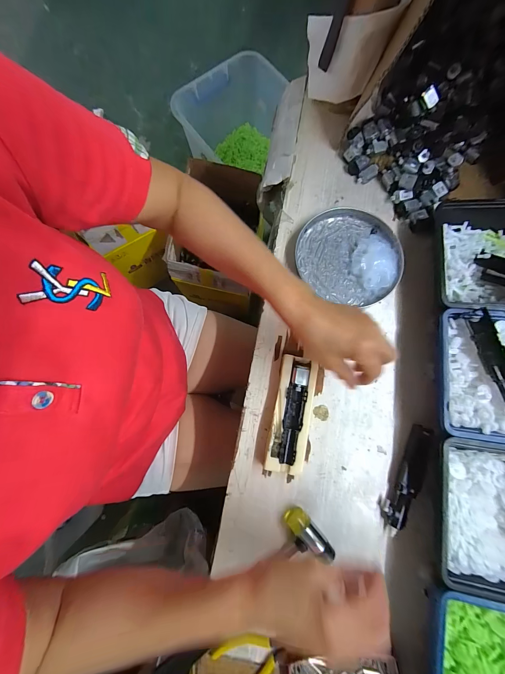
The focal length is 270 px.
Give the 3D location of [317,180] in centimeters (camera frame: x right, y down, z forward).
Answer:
(9.9, -23.8, 40.8)

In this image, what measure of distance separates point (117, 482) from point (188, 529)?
33.5 cm

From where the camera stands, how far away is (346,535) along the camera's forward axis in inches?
12.47

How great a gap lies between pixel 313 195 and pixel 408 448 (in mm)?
374

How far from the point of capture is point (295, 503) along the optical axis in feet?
1.067

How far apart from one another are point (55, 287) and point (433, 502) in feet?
1.440

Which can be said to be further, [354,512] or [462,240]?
[462,240]

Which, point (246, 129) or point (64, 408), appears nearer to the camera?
point (64, 408)

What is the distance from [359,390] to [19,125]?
38.7 cm

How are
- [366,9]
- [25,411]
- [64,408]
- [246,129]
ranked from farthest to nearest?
[246,129], [366,9], [64,408], [25,411]

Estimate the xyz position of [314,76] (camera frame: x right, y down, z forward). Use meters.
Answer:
(0.091, -0.385, 0.397)

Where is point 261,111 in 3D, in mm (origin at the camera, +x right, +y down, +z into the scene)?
(37, -892, 1064)

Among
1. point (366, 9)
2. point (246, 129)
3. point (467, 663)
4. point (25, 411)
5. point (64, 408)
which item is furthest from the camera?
point (246, 129)

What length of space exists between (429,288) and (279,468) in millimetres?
318

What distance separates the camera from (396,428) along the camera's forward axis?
35.8 cm

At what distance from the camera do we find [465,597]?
0.263 m

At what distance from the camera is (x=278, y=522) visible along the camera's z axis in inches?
12.54

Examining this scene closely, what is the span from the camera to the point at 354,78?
377mm

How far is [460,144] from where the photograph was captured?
0.398 meters

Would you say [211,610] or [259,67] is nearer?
[211,610]

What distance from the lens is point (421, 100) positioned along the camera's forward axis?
0.373 metres

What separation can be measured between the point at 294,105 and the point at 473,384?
0.481 meters

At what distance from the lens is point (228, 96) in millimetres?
1037
